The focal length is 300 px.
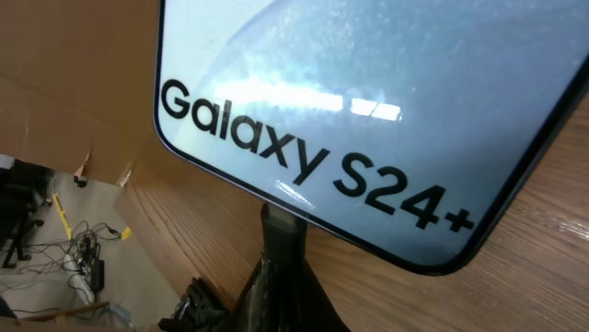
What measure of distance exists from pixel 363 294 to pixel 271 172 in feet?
1.256

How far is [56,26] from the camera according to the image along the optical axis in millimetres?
567

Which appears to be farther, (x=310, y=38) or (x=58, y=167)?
(x=58, y=167)

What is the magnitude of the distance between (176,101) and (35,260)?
11.400 feet

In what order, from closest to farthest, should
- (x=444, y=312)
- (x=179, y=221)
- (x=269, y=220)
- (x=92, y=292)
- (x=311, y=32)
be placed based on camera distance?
(x=311, y=32), (x=269, y=220), (x=444, y=312), (x=179, y=221), (x=92, y=292)

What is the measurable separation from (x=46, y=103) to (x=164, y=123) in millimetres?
719

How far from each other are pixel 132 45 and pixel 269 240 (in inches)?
29.44

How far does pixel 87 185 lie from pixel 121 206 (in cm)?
233.8

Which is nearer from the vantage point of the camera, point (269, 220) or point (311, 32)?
point (311, 32)

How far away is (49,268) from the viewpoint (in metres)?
2.427

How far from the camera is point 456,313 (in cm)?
33.2

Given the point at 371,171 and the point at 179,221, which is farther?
the point at 179,221

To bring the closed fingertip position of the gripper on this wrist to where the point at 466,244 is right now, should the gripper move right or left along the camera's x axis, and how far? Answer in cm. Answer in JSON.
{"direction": "right", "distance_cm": 2.9}

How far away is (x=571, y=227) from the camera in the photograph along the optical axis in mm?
305

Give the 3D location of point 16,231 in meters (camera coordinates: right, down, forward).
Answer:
(-2.722, 0.660, 2.922)

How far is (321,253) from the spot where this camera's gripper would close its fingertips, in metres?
0.360

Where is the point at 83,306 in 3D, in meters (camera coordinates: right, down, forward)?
(-1.415, 0.960, 2.005)

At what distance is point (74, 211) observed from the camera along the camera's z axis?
2.628m

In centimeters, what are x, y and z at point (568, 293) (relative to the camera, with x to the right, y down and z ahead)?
(27.1, 12.6, 29.1)

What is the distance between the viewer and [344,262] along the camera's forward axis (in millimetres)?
417

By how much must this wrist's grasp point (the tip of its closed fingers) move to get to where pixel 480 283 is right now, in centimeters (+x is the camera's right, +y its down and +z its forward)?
(21.1, 9.7, 23.4)

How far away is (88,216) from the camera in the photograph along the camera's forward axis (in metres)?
2.466

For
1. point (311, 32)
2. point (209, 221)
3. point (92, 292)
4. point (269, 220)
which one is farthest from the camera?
point (92, 292)

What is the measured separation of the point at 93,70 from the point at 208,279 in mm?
504

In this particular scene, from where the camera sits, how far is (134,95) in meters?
0.718

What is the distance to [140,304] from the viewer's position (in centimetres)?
179.6

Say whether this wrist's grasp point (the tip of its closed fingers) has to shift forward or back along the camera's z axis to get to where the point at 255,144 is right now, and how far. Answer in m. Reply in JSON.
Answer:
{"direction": "back", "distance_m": 0.033}
